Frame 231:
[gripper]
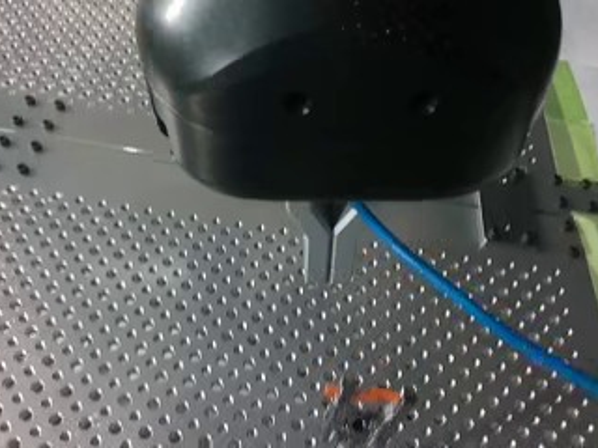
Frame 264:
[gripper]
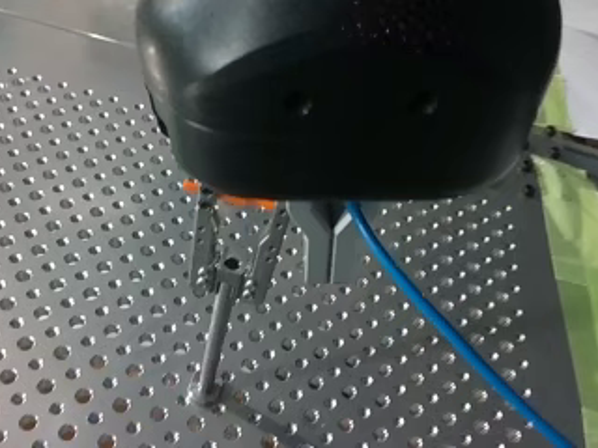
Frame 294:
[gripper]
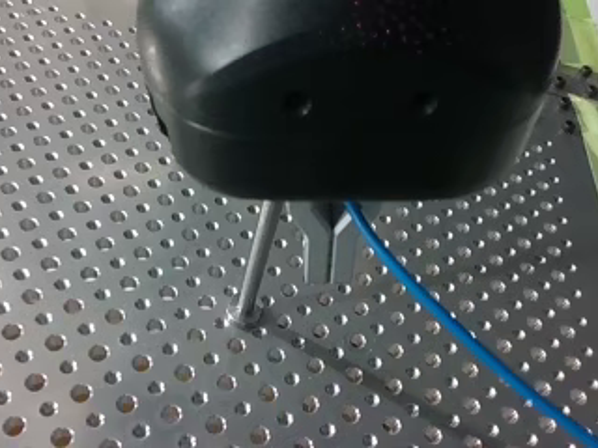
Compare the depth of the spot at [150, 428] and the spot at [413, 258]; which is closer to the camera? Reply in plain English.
It looks like the spot at [150, 428] is nearer.
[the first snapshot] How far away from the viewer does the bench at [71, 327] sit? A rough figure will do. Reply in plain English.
Around 16 inches.
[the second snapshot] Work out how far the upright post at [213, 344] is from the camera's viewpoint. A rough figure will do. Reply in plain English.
Close to 10 inches.
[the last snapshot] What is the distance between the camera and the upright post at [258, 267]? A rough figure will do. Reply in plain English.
Estimated at 10 inches.
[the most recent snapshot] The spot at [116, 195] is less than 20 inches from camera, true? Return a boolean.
True
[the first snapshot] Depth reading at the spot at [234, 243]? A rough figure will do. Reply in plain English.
Close to 19 inches.
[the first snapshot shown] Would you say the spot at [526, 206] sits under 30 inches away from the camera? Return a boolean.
True
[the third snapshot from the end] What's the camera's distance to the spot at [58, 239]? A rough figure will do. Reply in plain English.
Somewhere near 18 inches.
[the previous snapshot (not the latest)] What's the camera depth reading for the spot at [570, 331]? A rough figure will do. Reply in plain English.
About 15 inches.
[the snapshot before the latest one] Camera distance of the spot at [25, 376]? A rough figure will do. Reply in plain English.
About 12 inches.
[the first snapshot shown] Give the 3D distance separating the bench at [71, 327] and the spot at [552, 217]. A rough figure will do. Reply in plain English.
Looks like 17 inches.
